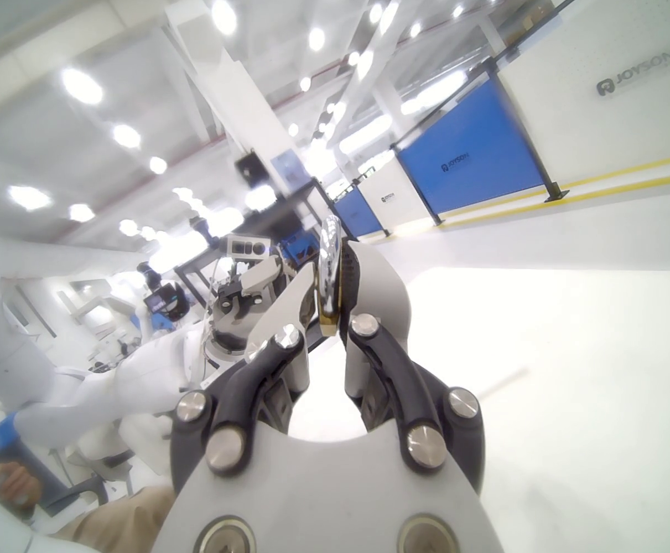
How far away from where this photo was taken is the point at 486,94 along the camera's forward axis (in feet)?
6.321

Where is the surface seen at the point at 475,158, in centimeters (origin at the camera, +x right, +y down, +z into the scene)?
(130.1, -109.4, 237.8)

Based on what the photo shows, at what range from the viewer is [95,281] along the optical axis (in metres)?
5.424

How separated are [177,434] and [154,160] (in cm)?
612.9

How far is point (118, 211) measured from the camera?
16.923ft

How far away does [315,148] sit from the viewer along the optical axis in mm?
6416

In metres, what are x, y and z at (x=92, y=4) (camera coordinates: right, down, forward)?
(-2.514, -2.798, 2.284)

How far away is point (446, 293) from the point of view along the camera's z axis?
0.585m

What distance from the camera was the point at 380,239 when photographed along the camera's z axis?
14.653ft

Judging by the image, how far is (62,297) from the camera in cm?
486.4

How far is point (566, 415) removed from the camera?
0.246 m

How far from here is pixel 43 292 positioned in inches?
182.08

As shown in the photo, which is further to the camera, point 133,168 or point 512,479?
point 133,168

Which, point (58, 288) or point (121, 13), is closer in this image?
point (121, 13)

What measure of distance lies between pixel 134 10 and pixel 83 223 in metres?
4.159

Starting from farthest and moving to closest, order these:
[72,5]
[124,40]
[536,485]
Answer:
[124,40] → [72,5] → [536,485]

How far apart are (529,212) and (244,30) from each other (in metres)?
4.436

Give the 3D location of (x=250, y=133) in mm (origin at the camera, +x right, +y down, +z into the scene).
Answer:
(-1162, -1969, 3537)

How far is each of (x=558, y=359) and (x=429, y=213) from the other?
10.585 ft

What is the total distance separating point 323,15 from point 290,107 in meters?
1.755

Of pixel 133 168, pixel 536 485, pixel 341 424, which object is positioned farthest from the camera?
pixel 133 168

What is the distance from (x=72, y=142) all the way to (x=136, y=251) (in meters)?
3.218

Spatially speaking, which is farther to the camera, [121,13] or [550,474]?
[121,13]
